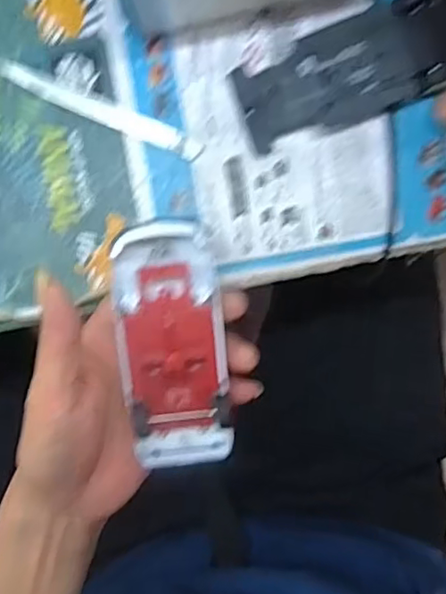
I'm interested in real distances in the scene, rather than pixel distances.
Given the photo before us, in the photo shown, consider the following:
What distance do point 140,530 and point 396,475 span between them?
8.56 inches

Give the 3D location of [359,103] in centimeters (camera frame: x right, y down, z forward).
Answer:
(7.1, -10.2, 33.7)

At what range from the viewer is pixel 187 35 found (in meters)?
0.34

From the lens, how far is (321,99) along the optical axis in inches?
13.23

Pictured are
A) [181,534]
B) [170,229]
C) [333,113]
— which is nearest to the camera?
[170,229]

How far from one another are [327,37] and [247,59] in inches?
1.71

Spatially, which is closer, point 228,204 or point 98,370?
point 98,370

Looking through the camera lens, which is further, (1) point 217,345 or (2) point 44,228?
(2) point 44,228

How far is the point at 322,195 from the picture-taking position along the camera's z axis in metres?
0.35

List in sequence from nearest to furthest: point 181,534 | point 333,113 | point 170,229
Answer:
point 170,229
point 333,113
point 181,534

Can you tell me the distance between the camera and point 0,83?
0.34 m

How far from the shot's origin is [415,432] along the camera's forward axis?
1.714ft

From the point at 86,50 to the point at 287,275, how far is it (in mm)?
171

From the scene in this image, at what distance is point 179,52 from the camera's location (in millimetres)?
346

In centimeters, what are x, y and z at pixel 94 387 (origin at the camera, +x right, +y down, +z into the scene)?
(-6.6, 4.7, 30.1)

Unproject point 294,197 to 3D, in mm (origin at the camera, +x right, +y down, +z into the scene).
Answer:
(40, -56, 350)

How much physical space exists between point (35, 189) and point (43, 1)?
0.339ft

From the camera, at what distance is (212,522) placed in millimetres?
471

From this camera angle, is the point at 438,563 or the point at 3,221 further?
the point at 438,563

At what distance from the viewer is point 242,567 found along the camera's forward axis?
1.468ft

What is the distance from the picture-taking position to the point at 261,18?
345mm

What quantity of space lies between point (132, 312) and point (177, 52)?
0.15 meters

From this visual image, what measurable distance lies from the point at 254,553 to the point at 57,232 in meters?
0.28
